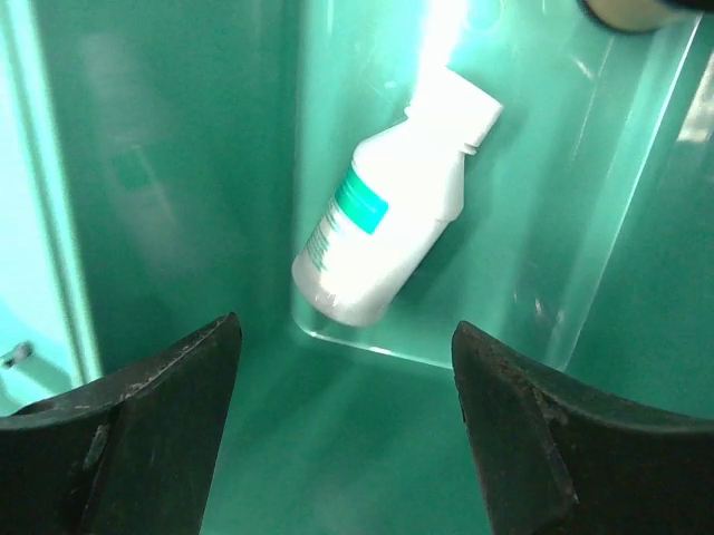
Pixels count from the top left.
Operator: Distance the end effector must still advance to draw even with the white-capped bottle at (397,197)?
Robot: ~3.3 cm
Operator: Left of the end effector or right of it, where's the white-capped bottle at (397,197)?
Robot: right
